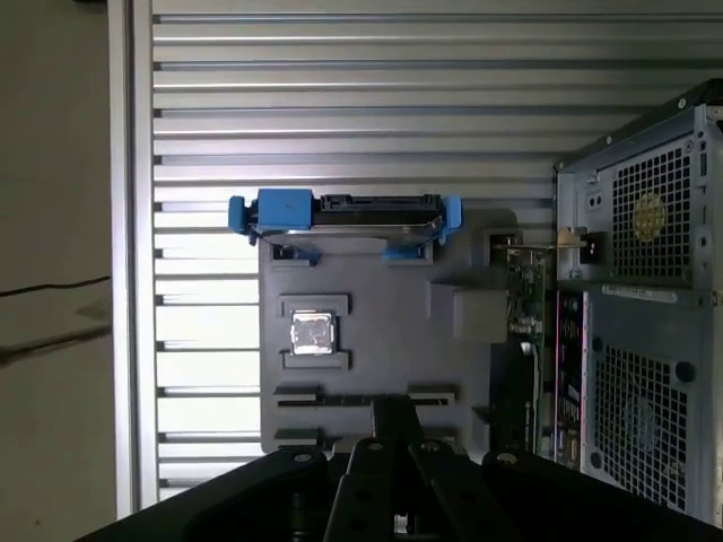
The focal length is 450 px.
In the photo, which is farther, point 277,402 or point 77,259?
point 77,259

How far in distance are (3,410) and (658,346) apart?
1482 mm

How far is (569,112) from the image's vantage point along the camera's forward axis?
38.1 centimetres

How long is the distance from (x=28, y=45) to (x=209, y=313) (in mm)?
1248

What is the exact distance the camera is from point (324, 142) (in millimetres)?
379

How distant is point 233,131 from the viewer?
37.8 centimetres

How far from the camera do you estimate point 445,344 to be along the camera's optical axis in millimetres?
374

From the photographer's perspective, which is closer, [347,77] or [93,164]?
[347,77]

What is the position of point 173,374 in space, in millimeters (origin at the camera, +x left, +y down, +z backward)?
(161, 84, -380)

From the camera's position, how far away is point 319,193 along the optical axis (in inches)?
14.94

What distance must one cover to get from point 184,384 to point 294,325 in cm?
11.2

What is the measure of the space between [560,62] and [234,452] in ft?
1.433

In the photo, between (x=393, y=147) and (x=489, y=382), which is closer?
(x=489, y=382)

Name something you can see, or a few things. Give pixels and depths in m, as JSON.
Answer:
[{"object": "small square chip", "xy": [313, 332], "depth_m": 0.361}, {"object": "grey fixture", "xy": [384, 288], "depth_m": 0.373}, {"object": "blue-framed hard drive", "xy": [351, 208], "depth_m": 0.226}]

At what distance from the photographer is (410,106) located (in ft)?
1.245

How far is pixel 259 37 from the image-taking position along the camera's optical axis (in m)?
0.378

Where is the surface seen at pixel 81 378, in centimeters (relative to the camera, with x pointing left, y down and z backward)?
(74.2, 27.2, -117.0)

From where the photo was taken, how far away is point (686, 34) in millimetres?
381
